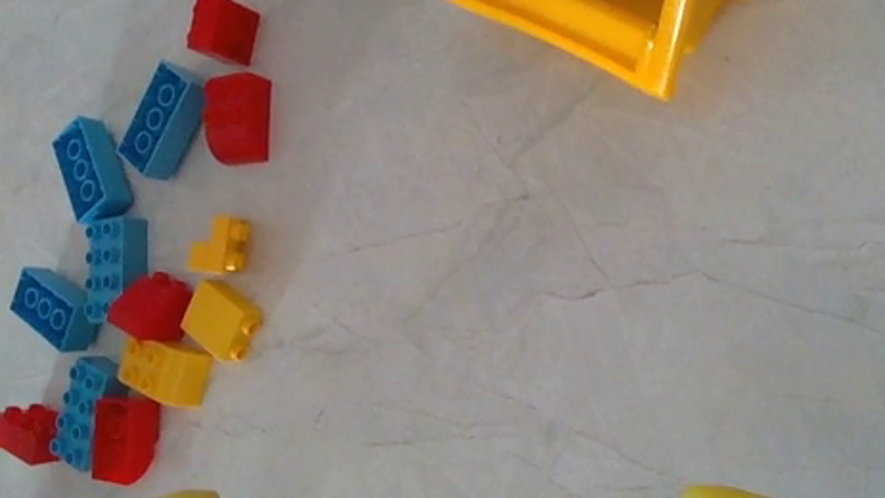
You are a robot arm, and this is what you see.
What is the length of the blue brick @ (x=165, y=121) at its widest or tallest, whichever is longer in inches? 2.7 inches
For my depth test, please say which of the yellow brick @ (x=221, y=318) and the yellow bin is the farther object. The yellow brick
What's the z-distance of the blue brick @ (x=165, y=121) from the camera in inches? 17.4 inches
